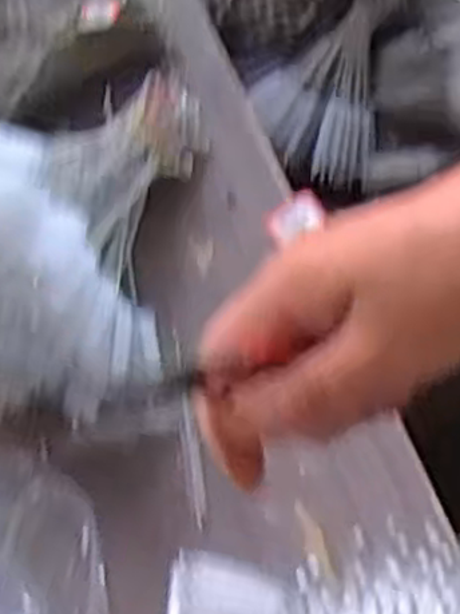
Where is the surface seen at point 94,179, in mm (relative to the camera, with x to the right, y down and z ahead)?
(-75, -71, 539)

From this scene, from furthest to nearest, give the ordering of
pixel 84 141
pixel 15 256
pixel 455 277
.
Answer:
pixel 84 141 → pixel 15 256 → pixel 455 277

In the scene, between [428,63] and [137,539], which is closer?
[137,539]

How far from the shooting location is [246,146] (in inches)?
25.25

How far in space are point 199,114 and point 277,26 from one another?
198mm

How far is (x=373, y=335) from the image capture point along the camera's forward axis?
0.957 ft

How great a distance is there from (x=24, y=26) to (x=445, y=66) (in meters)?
0.312

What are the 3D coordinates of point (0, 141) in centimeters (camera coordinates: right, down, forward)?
(-11.1, -8.1, 47.3)

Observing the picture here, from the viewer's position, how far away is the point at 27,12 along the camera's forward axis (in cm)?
65.4

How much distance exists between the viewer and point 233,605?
476mm

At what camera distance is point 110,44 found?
63.6 centimetres

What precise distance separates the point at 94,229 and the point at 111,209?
0.071 feet

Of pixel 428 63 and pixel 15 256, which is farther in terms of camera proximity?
pixel 428 63

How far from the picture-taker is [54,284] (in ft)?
1.624

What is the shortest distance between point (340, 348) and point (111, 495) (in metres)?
0.321

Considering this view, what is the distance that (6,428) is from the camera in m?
0.579

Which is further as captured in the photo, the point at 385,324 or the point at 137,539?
the point at 137,539

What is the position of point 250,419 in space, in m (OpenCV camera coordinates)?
(0.007, 0.035, 0.305)

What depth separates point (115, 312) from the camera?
54.7 centimetres

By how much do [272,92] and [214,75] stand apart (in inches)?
6.11

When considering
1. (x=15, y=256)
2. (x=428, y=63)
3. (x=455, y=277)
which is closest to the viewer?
(x=455, y=277)

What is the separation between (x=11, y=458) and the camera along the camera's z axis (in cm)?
57.8

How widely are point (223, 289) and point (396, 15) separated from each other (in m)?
0.286
